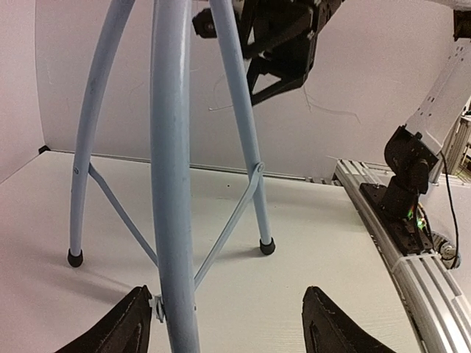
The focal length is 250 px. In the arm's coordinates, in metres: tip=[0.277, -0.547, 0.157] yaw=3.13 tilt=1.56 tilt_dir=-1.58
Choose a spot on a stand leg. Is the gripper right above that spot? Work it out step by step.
Stand leg: pixel (172, 14)
Spot straight below the gripper: below the picture
Error right in the picture ≈ -0.026 m
Error up in the picture ≈ 0.023 m
Picture right, in the arm's axes = (cos(yaw), sin(yaw)) = (cos(3.13), sin(3.13)) = (-1.000, 0.012)
Picture up, in the arm's axes = (-sin(yaw), cos(yaw)) = (-0.012, -1.000)
Move = error right · picture right + error up · picture up = -0.026 · (-1.000, 0.012) + 0.023 · (-0.012, -1.000) = (0.026, -0.023) m
Target = tip + move = (0.277, -0.547) + (0.026, -0.023) = (0.303, -0.570) m
Length of the move = √(0.026² + (-0.023)²) = 0.035 m
Lined up (within 0.02 m)? 0.035 ≥ 0.02, so no
